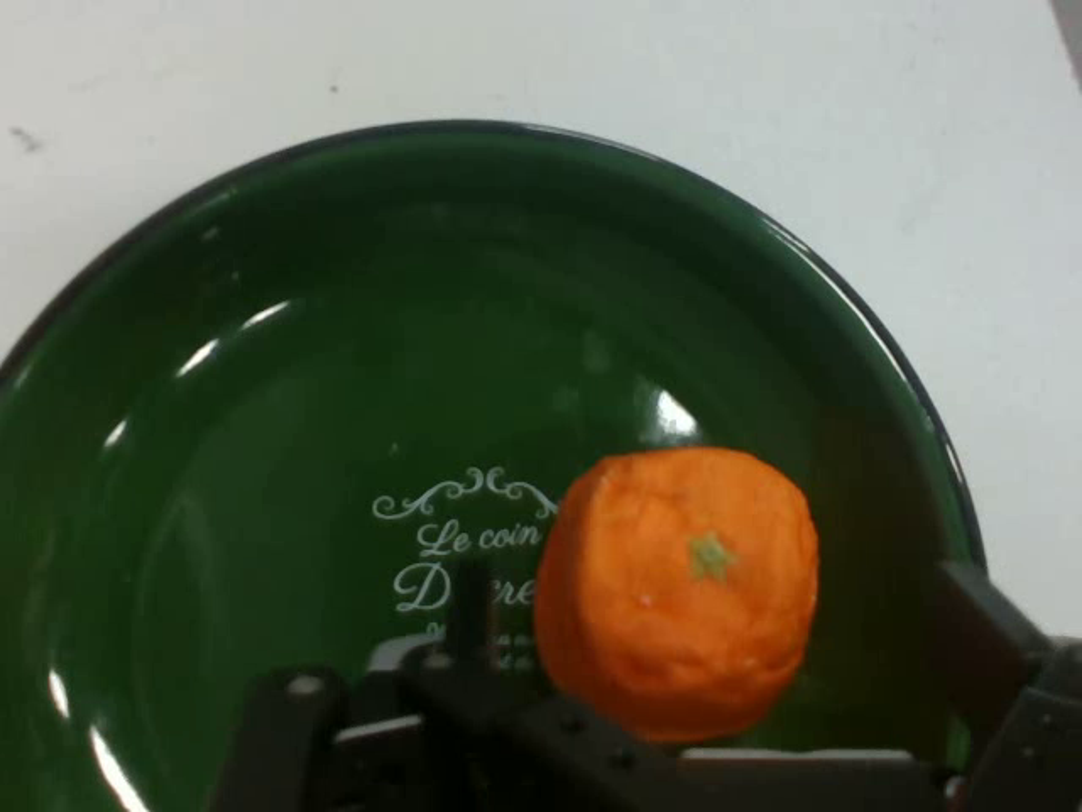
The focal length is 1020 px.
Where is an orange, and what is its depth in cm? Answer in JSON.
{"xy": [680, 584], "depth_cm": 19.4}
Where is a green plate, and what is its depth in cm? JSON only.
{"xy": [340, 339], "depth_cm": 26.1}
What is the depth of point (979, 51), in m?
0.297
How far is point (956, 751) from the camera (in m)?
0.209
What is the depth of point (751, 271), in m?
0.248
